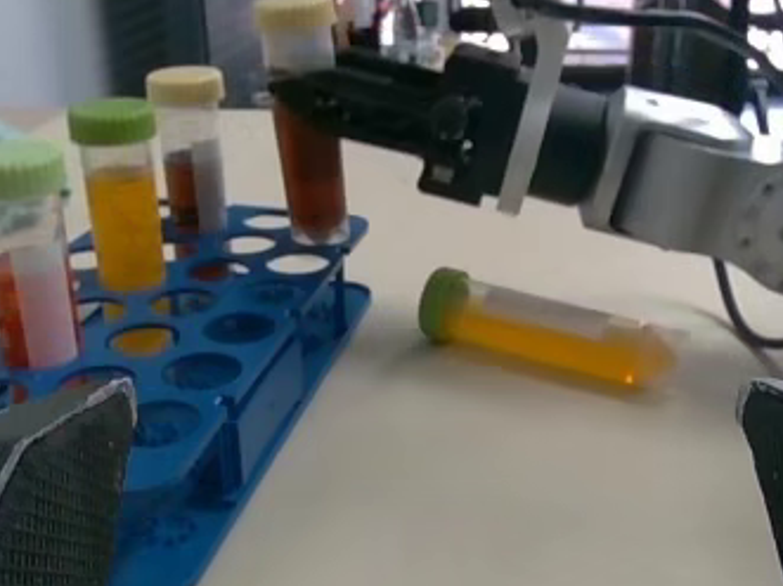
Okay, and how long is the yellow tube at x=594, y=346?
111 millimeters
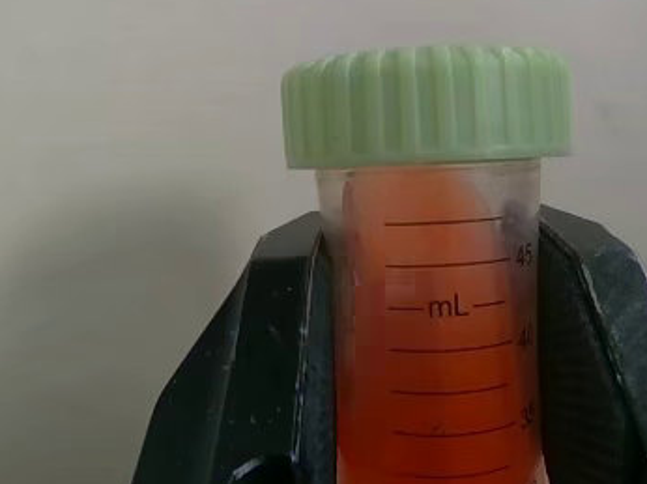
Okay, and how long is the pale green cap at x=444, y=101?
32 millimeters
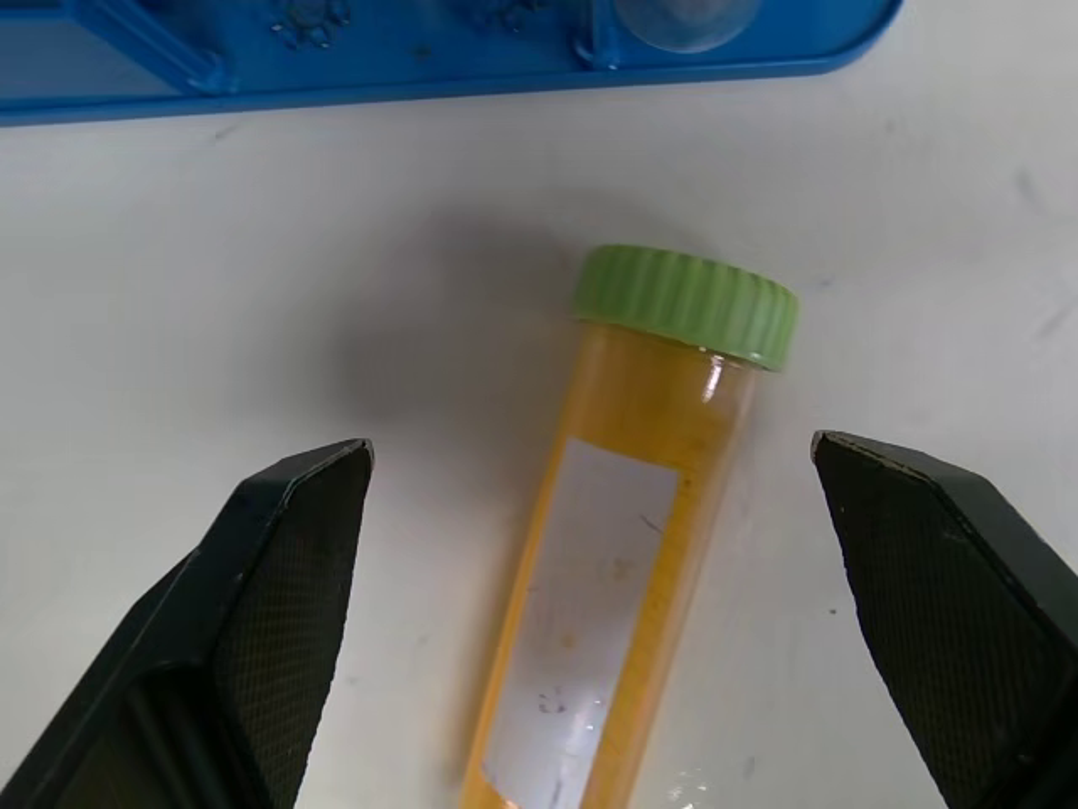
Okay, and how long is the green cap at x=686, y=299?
34 millimeters
